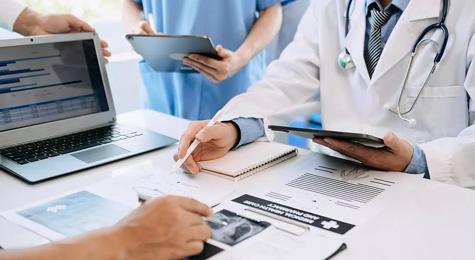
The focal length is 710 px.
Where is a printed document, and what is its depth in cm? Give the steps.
Pixel: (333, 193)
Endpoints: (235, 200), (422, 180)
Apparent span = √((422 - 235)² + (200 - 180)²) = 188 px
Actual span ≈ 29.5 cm
Distance from the camera = focal length × actual span / apparent span = 710 × 29.5 / 188 = 111.4 cm
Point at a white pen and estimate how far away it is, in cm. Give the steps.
Pixel: (195, 143)
Endpoints: (172, 173), (221, 111)
Apparent span = √((221 - 172)² + (173 - 111)²) = 79 px
Actual span ≈ 13.6 cm
Distance from the camera = focal length × actual span / apparent span = 710 × 13.6 / 79 = 122.2 cm
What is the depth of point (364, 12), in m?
1.45
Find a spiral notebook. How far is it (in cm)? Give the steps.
Pixel: (248, 160)
Endpoints: (202, 171), (296, 148)
Apparent span = √((296 - 202)² + (171 - 148)²) = 97 px
Actual span ≈ 17.2 cm
Distance from the camera = focal length × actual span / apparent span = 710 × 17.2 / 97 = 125.9 cm
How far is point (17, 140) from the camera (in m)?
1.35
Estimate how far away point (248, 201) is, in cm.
109.9
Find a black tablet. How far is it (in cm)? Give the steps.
Pixel: (331, 134)
Endpoints: (268, 127), (385, 144)
Apparent span = √((385 - 268)² + (144 - 127)²) = 118 px
Actual span ≈ 19.2 cm
Distance from the camera = focal length × actual span / apparent span = 710 × 19.2 / 118 = 115.5 cm
